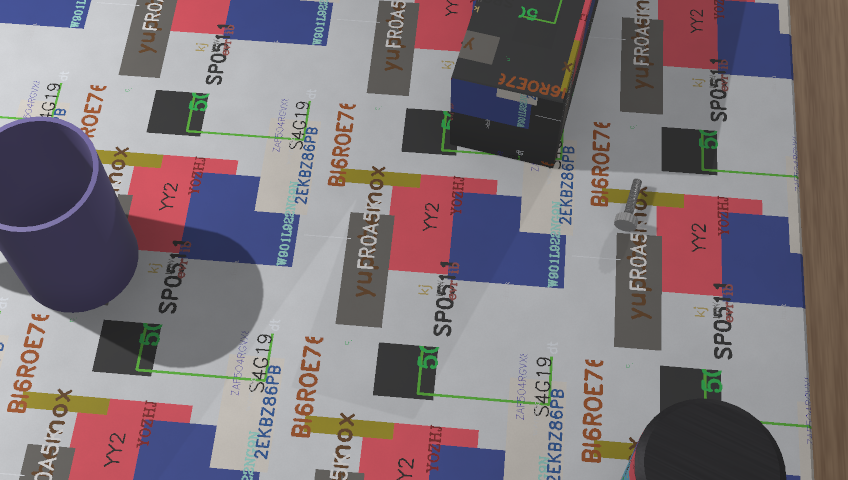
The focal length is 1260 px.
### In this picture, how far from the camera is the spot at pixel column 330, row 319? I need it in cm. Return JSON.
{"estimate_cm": 77.1}

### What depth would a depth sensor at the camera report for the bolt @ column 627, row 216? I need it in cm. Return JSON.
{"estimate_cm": 78.6}

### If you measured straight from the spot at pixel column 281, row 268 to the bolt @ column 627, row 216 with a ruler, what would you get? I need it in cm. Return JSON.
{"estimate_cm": 21.9}

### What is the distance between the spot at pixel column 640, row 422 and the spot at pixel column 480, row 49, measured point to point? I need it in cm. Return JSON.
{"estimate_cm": 24.4}

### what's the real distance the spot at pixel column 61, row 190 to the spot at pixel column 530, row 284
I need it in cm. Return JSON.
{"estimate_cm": 29.7}

